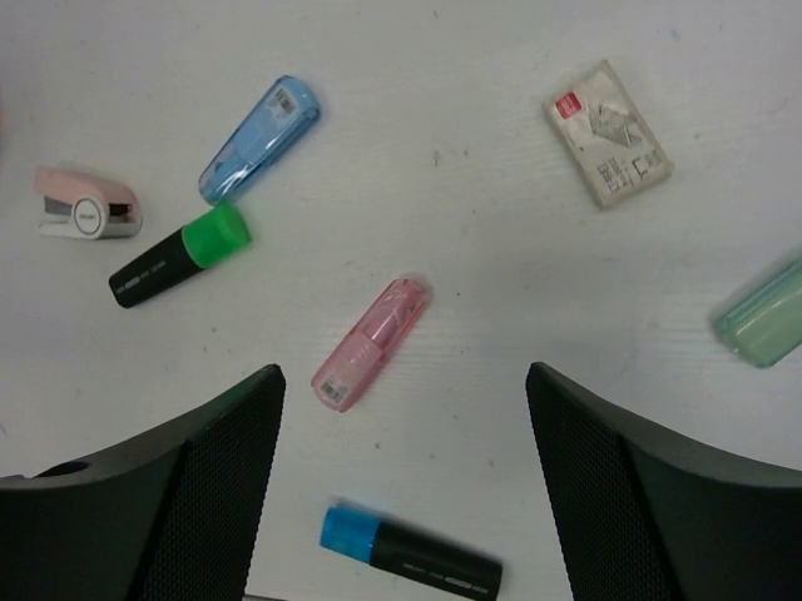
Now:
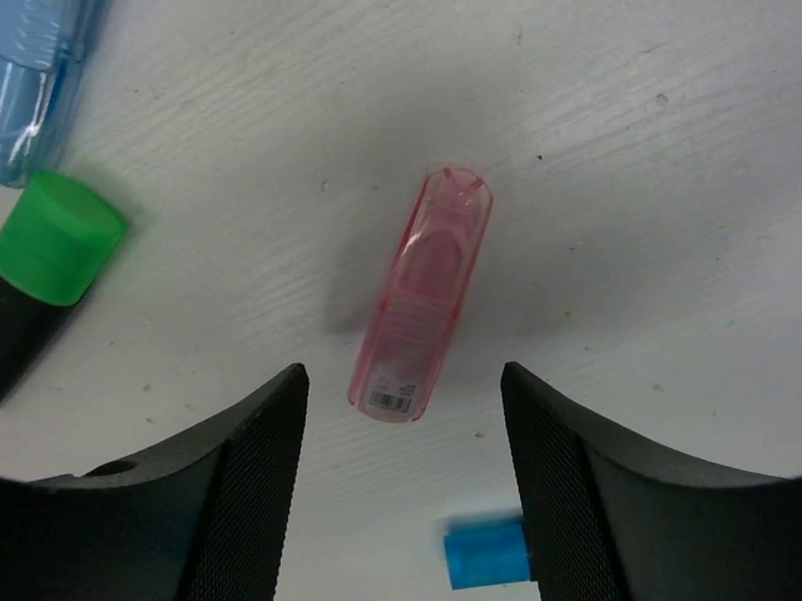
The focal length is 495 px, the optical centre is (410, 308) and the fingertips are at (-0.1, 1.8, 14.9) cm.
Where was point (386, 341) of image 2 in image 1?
[342, 356]
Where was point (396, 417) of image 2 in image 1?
[331, 404]
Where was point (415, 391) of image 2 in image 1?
[346, 392]
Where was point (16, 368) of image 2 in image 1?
[160, 289]
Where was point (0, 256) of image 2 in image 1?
[187, 232]
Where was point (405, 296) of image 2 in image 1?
[360, 335]
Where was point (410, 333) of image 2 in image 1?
[356, 357]
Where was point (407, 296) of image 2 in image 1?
[361, 335]
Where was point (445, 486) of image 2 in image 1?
[344, 472]
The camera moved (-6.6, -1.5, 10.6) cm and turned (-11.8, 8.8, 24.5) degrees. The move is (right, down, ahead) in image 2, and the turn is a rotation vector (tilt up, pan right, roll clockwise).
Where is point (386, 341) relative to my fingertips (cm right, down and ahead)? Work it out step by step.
Match in image 1: (342, 356)
Lens distortion: small
With the camera's turn undone = (342, 356) rotated by (11.8, -8.8, -24.5) degrees = (270, 298)
Parallax in x = 270 - 386 = -116 px
Pixels from centre = 270 - 410 = -140 px
Depth = (focal length * move right - pixels from centre * move ahead) / parallax = (495 * (-6.6) - (-140) * 10.6) / (-116) = (-3267 - (-1484)) / (-116) = -1783 / (-116) = 15.4 cm
Right of the camera = (x - centre x) * depth / focal length = (386 - 410) * 15.4 / 495 = -0.7 cm
Down from the camera = (y - centre y) * depth / focal length = (341 - 308) * 15.4 / 495 = 1.0 cm
Offset = (right, down, depth) - fingertips = (-0.7, 1.0, 15.4) - (-0.1, 1.8, 14.9) = (-0.6, -0.8, 0.5) cm
If I closed now, would that point be between the fingertips? maybe
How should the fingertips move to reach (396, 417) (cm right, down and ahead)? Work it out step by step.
Match in image 1: (331, 404)
Lens distortion: small
With the camera's turn undone = (331, 404) rotated by (11.8, -8.8, -24.5) degrees = (282, 345)
Parallax in x = 282 - 396 = -114 px
Pixels from centre = 282 - 410 = -128 px
Depth = (focal length * move right - pixels from centre * move ahead) / parallax = (495 * (-6.6) - (-128) * 10.6) / (-114) = (-3267 - (-1356.8)) / (-114) = -1910.2 / (-114) = 16.8 cm
Right of the camera = (x - centre x) * depth / focal length = (396 - 410) * 16.8 / 495 = -0.5 cm
Down from the camera = (y - centre y) * depth / focal length = (417 - 308) * 16.8 / 495 = 3.7 cm
Offset = (right, down, depth) - fingertips = (-0.5, 3.7, 16.8) - (-0.1, 1.8, 14.9) = (-0.4, 1.9, 1.9) cm
If I closed now, would that point be between the fingertips? no
